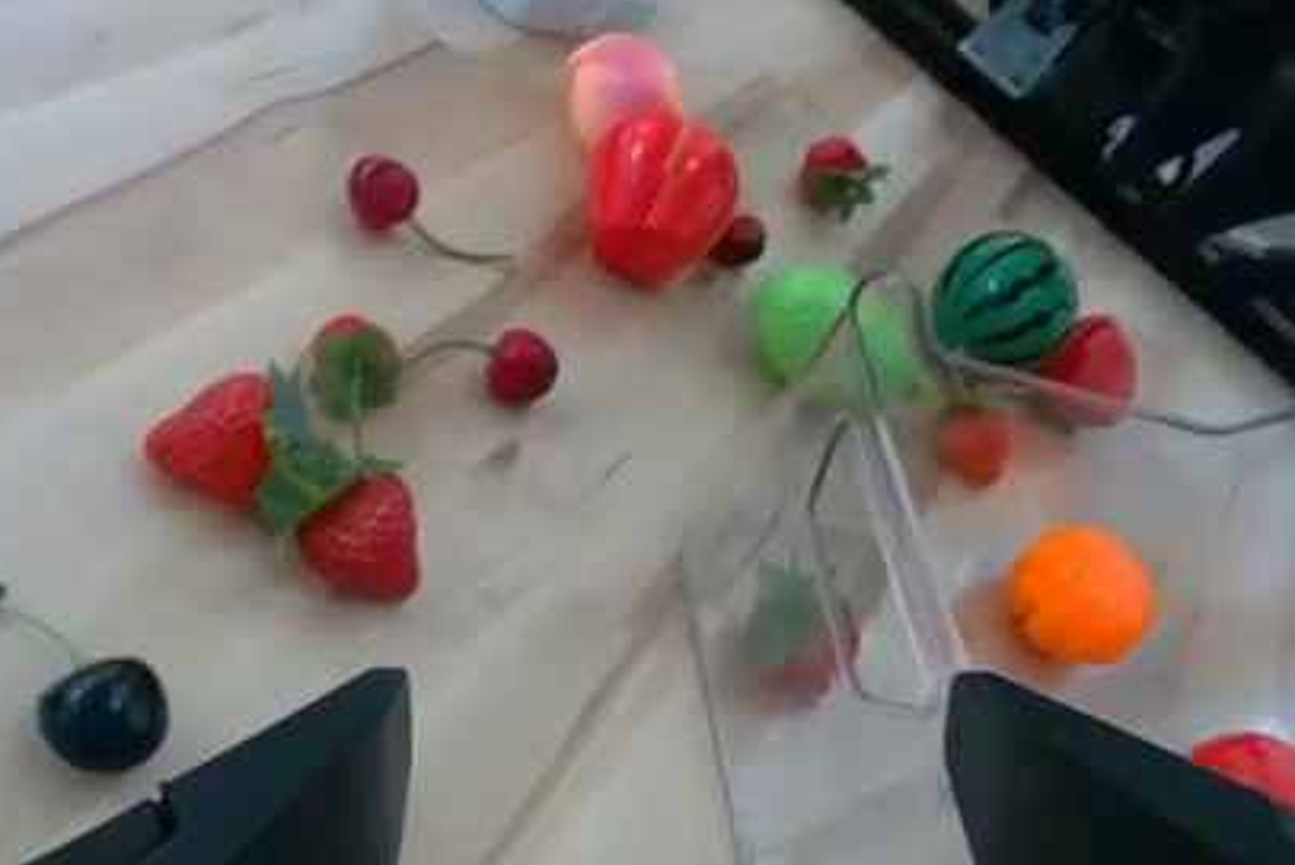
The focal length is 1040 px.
Operator: Between the red cherry at (377, 183) and the dark cherry at (103, 710), what's closest to the camera?
Robot: the dark cherry
Operator: Please work out how wide the red strawberry at (208, 442) is. Give it in m.
Robot: 0.026 metres
